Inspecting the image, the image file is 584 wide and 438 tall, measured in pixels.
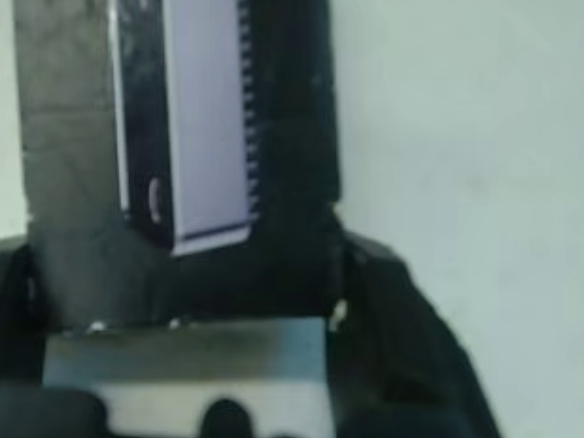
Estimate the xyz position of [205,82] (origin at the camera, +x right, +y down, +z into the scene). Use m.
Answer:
(-0.015, -0.023, 0.098)

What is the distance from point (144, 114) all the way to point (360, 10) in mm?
97

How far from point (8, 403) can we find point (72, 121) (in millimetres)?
56

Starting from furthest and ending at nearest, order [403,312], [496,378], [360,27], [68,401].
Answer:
1. [360,27]
2. [496,378]
3. [403,312]
4. [68,401]

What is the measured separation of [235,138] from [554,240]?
104 millimetres

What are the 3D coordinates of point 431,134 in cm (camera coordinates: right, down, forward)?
(3.6, -2.2, 16.3)

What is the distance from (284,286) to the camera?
0.304 ft

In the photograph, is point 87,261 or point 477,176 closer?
point 87,261

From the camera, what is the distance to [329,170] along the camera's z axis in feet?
0.32

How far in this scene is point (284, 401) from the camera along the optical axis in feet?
0.39

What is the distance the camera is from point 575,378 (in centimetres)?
14.8

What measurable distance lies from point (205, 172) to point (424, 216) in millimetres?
74

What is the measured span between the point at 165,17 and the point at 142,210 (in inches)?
1.31

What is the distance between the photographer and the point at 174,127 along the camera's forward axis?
9.6cm

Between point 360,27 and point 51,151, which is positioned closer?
point 51,151

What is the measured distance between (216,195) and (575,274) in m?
0.11

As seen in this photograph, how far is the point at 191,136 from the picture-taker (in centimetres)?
9.6

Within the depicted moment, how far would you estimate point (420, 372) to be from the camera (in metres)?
0.07

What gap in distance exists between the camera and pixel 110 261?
3.52 inches

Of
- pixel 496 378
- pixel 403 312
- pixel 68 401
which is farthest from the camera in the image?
pixel 496 378

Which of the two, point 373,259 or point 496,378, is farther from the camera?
point 496,378

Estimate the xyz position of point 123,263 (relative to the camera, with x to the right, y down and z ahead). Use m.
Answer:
(-0.028, 0.007, 0.090)

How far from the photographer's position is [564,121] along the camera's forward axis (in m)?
0.18
